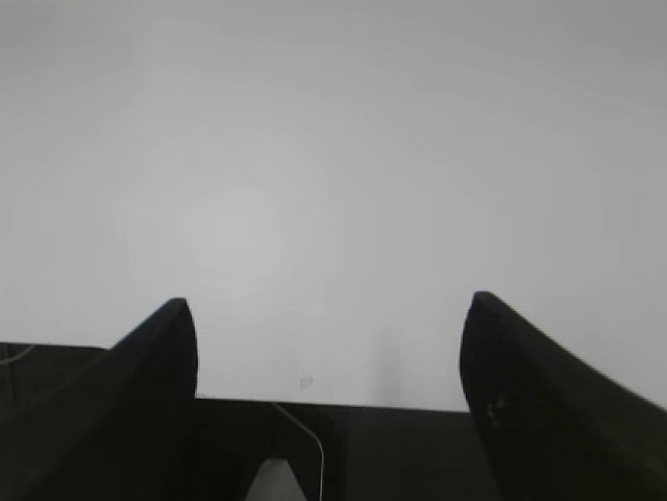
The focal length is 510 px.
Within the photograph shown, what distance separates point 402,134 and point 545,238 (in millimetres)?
103

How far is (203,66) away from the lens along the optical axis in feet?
1.067

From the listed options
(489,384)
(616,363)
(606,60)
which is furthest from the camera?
(606,60)

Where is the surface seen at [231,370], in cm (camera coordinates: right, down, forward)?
(-5.9, 7.8, 28.9)

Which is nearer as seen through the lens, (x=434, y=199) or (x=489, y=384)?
(x=489, y=384)

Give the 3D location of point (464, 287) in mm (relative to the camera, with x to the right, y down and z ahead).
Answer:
(73, 32, 292)

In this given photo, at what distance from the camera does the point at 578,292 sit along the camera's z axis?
28.8cm

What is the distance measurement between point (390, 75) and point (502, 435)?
257 mm

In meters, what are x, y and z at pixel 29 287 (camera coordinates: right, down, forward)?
(-0.180, 0.033, 0.303)

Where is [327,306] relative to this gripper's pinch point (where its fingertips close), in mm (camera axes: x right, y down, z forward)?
(-3, 18, 172)

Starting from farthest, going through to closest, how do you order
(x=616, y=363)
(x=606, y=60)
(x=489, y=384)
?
(x=606, y=60) → (x=616, y=363) → (x=489, y=384)

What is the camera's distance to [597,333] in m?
0.283

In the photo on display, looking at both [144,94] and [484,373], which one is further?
[144,94]

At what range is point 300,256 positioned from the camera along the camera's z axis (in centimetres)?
30.0

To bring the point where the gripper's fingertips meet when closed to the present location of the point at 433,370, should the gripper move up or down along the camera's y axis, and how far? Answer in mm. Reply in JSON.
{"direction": "down", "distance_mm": 51}

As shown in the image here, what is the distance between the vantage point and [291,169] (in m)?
0.310

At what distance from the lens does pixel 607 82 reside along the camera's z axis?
310 millimetres

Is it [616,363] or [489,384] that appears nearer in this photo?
[489,384]

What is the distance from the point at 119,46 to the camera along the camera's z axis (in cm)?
33.0

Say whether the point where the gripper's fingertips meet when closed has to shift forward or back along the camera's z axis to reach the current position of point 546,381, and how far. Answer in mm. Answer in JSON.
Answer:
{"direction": "back", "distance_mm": 38}

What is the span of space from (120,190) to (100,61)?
8.8 cm

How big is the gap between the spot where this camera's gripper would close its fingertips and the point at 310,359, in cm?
17.4

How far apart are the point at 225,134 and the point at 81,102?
94mm

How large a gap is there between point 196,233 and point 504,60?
0.706ft

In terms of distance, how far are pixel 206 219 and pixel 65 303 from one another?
0.094m

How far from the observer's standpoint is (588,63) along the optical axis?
313 mm

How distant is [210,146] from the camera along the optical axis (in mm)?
315
